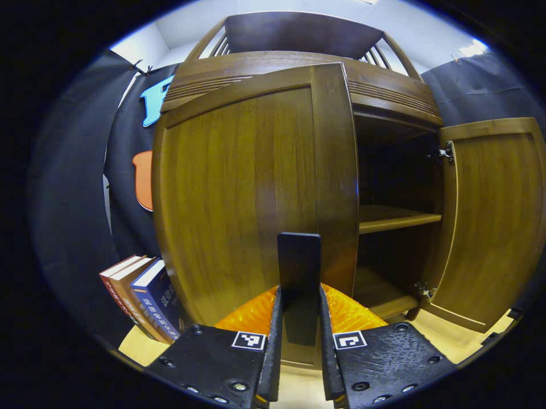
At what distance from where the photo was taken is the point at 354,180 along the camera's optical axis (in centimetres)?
13.2

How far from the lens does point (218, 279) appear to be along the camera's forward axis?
0.200 meters

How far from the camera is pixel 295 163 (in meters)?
0.148

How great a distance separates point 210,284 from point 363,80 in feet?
1.415

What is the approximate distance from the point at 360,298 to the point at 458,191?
418 millimetres

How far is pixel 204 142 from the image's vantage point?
0.181 m

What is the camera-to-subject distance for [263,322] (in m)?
0.087

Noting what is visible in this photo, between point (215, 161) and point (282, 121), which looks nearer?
point (282, 121)

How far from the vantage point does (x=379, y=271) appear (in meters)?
0.519

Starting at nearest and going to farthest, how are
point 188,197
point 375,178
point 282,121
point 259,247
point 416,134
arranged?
point 282,121
point 259,247
point 188,197
point 416,134
point 375,178

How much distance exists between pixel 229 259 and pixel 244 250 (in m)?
0.026

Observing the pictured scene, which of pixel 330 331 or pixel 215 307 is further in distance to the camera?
pixel 215 307

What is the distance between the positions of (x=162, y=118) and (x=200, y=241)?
210 millimetres

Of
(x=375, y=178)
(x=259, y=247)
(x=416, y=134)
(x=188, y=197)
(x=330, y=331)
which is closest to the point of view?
(x=330, y=331)

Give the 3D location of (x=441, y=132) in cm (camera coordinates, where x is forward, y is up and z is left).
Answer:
(22.1, 17.4, -33.2)

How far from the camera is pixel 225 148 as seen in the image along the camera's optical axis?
0.562 feet

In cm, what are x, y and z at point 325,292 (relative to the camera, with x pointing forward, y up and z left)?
(11.8, -7.6, -3.7)

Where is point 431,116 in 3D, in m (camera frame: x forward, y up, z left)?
(0.218, 0.212, -0.309)

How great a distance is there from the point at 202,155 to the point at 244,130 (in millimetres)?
58

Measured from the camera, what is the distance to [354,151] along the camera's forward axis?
0.128 metres

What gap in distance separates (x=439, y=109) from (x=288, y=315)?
49.8cm

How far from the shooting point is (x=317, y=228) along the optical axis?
14.8cm

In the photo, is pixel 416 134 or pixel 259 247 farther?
pixel 416 134
